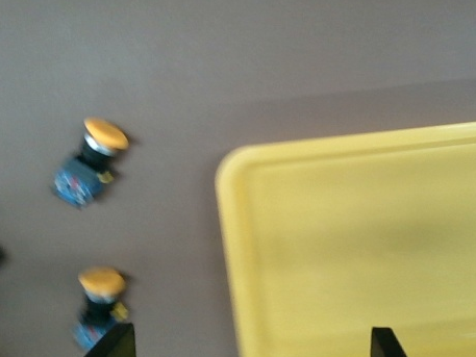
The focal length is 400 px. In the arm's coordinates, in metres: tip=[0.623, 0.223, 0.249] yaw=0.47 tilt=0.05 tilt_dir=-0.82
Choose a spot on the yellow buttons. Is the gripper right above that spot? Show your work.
Yellow buttons: at (90, 161)
Where the gripper would land: (267, 207)
Error right in the picture ≈ -0.162 m
Error up in the picture ≈ 0.052 m
Picture right, in the arm's axes = (cos(yaw), sin(yaw)) = (cos(0.47), sin(0.47)) = (0.892, 0.453)
Picture up, in the arm's axes = (-sin(yaw), cos(yaw)) = (-0.453, 0.892)
Move = error right * picture right + error up * picture up = -0.162 * (0.892, 0.453) + 0.052 * (-0.453, 0.892) = (-0.168, -0.027) m
Goal = tip + move = (0.623, 0.223) + (-0.168, -0.027) = (0.455, 0.196) m
Distance to move = sqrt((-0.168)^2 + (-0.027)^2) = 0.170 m
Lined up (within 0.02 m)? 0.170 >= 0.02, so no
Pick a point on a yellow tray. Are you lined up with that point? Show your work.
Yellow tray: at (396, 250)
Where the gripper would land: (267, 207)
Error right in the picture ≈ 0.135 m
Error up in the picture ≈ -0.050 m
Picture right, in the arm's axes = (cos(yaw), sin(yaw)) = (cos(0.47), sin(0.47)) = (0.892, 0.453)
Picture up, in the arm's axes = (-sin(yaw), cos(yaw)) = (-0.453, 0.892)
Move = error right * picture right + error up * picture up = 0.135 * (0.892, 0.453) + (-0.050) * (-0.453, 0.892) = (0.143, 0.017) m
Goal = tip + move = (0.623, 0.223) + (0.143, 0.017) = (0.766, 0.240) m
Distance to move = sqrt(0.143^2 + 0.017^2) = 0.144 m
Lined up (within 0.02 m)? 0.144 >= 0.02, so no
